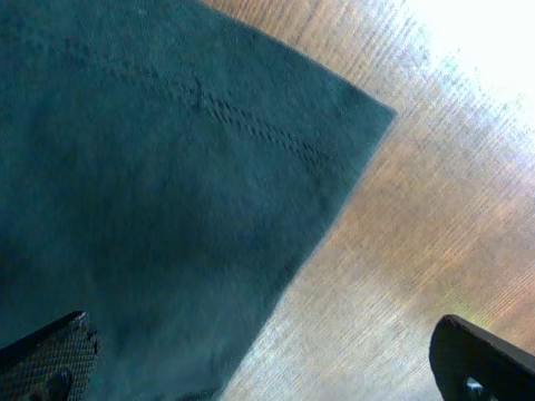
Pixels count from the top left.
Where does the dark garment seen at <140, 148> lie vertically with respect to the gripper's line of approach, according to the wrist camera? up 4.0 centimetres
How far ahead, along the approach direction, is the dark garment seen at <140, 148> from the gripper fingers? around 3.1 centimetres
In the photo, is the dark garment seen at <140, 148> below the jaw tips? no
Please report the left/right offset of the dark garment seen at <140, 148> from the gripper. left 3.6 centimetres
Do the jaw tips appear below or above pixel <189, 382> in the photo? above
